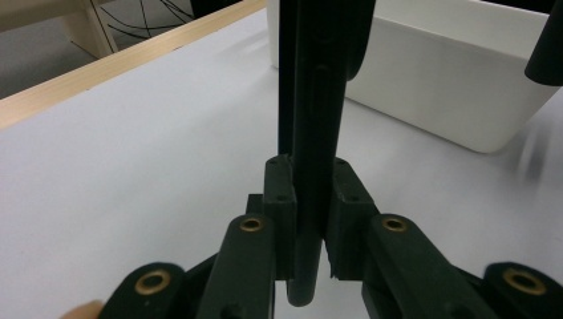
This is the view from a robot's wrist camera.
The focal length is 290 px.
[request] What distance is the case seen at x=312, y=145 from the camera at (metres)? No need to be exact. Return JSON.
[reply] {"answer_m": 0.08}
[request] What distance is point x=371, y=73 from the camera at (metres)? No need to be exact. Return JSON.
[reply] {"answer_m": 0.28}
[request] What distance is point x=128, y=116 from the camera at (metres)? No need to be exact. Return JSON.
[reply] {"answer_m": 0.30}
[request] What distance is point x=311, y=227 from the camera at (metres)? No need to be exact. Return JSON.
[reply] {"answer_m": 0.09}
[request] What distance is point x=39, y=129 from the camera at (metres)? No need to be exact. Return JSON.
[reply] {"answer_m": 0.28}
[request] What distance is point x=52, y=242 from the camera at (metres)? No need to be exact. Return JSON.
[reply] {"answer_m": 0.20}
